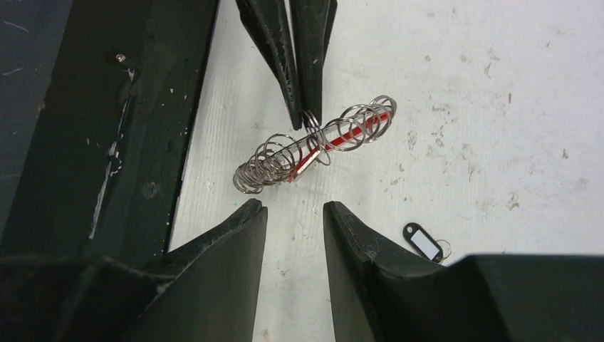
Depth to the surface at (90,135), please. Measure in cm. 28.6 centimetres
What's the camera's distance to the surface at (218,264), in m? 0.076 metres
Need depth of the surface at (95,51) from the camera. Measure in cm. 30.0 centimetres
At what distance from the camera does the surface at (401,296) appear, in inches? 1.9 inches
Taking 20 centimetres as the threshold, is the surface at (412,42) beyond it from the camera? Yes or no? yes
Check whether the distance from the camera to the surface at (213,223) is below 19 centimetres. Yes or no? no
